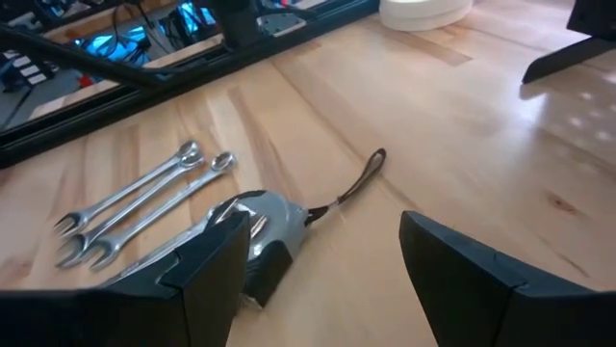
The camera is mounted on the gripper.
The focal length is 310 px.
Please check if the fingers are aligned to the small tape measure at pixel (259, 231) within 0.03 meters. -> no
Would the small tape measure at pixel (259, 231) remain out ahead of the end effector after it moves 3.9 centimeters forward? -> yes
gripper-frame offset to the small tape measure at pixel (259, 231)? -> 0.039 meters to the left; 0.044 meters down; 0.066 meters forward
